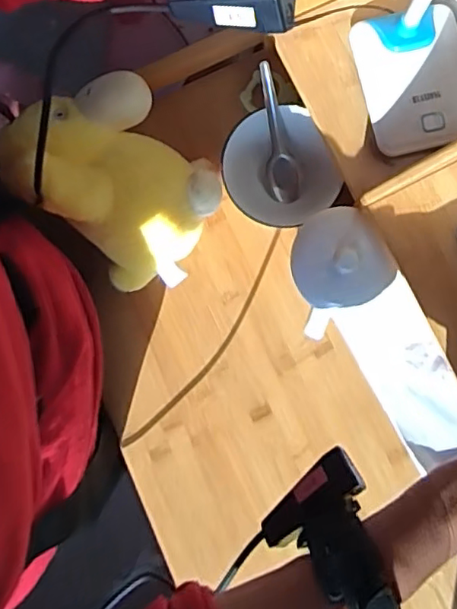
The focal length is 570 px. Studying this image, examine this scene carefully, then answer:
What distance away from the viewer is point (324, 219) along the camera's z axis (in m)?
0.520

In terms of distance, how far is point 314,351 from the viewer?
2.089 ft

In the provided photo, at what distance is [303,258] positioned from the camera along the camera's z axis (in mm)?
525

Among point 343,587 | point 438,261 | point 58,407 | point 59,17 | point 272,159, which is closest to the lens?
point 343,587

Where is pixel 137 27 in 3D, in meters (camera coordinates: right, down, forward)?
(-0.143, -0.422, 0.810)

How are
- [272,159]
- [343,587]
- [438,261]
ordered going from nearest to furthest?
[343,587]
[438,261]
[272,159]

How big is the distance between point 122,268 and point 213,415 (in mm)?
185

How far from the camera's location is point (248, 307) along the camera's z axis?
636 mm

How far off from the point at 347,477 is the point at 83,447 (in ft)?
0.644

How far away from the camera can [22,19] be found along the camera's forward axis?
0.812m

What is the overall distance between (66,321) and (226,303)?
8.72 inches

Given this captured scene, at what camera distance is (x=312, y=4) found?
1.715 feet

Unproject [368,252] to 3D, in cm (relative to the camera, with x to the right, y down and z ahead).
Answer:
(12.8, -4.9, 51.4)

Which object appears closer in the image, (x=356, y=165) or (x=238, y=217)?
(x=356, y=165)

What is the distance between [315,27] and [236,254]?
0.852ft

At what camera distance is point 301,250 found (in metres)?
0.526

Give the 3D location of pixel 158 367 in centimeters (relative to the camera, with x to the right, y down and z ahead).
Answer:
(-7.1, 5.6, 65.7)

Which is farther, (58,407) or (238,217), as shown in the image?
(238,217)

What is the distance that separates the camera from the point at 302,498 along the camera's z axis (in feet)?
1.372

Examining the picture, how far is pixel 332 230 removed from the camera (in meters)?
0.516

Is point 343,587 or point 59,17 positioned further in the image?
point 59,17

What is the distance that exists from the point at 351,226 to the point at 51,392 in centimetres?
27.5

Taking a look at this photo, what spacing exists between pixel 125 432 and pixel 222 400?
0.342ft
